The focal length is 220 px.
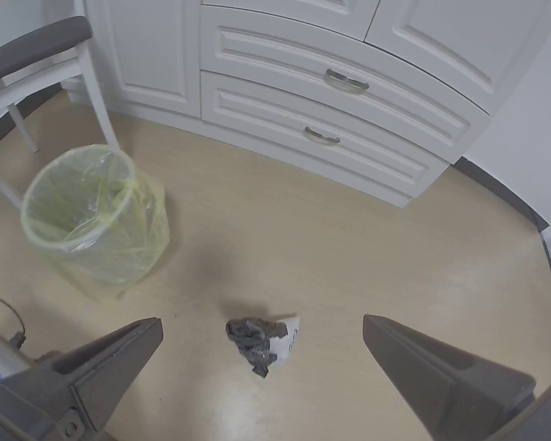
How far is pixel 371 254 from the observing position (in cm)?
64.6

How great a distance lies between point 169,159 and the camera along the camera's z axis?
2.186ft

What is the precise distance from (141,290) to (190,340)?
16.4cm

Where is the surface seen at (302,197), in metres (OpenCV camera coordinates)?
(0.087, -0.075, 0.702)

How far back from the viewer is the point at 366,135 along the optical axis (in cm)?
58.2

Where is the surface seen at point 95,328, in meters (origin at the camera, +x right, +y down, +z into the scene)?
(-0.401, 0.252, 0.370)

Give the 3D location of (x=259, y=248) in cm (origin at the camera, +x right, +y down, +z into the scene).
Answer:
(-4.3, 7.4, 57.6)

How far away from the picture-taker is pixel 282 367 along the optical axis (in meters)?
0.436

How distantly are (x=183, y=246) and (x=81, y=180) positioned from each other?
28.8cm

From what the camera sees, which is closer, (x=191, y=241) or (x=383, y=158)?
(x=191, y=241)

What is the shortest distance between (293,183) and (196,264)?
404mm

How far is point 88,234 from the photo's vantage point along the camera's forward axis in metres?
0.254

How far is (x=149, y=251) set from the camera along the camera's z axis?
13.76 inches

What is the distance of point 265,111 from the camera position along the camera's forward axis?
60.8 cm

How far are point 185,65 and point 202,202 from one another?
1.373 ft

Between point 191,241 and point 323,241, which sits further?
point 323,241

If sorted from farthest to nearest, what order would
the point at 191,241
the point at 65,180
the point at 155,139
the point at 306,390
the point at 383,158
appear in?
the point at 155,139, the point at 383,158, the point at 191,241, the point at 306,390, the point at 65,180

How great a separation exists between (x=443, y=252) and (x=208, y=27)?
3.489 feet

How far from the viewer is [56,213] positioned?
32.2 cm

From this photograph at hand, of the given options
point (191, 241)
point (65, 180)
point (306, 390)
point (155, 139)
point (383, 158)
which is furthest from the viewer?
point (155, 139)

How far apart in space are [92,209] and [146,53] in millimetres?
509

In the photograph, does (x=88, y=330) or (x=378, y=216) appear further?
(x=378, y=216)

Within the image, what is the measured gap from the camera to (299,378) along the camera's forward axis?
0.430m
